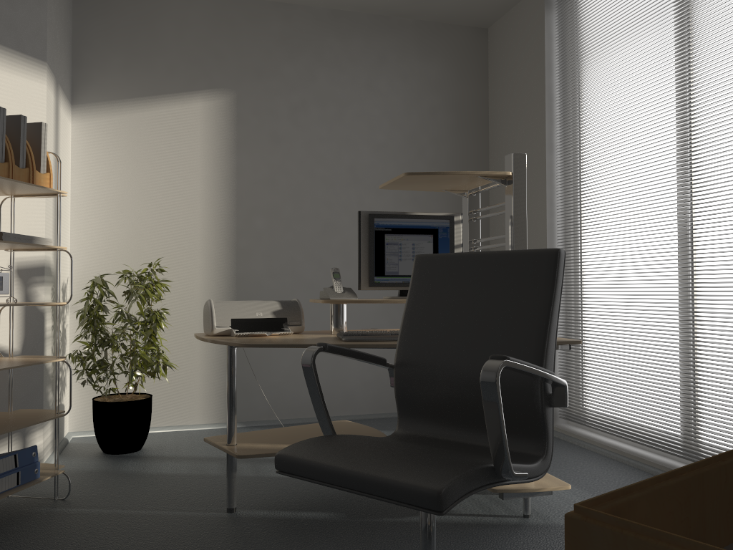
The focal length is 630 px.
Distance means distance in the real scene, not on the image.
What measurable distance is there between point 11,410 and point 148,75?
2.39m

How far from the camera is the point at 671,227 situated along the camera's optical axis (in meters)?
3.22

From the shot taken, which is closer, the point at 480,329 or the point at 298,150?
the point at 480,329

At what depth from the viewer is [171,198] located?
428cm

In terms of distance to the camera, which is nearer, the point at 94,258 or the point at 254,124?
the point at 94,258

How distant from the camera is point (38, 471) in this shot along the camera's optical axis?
269 cm

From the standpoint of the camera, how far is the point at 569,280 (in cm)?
418

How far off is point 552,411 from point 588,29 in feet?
9.83

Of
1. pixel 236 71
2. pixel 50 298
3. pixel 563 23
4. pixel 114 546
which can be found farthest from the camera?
pixel 236 71

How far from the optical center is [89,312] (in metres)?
3.60

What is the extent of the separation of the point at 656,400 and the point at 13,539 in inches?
123

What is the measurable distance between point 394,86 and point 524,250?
326 cm

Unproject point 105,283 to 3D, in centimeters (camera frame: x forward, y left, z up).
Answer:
(360, 148, -5)

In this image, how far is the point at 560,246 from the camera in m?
4.21

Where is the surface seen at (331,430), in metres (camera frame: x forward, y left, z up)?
(1.72, 0.10, -0.42)

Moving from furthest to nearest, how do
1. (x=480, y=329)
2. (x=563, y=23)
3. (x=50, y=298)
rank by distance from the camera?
(x=563, y=23) > (x=50, y=298) > (x=480, y=329)

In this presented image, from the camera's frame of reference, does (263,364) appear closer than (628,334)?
No

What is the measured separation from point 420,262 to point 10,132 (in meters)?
1.89

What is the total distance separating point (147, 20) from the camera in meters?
4.27

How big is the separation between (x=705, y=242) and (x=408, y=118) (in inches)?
92.8

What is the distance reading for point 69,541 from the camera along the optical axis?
2.37m

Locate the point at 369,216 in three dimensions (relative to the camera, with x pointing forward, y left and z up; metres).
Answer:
(3.00, -0.01, 0.28)

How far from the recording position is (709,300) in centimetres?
298
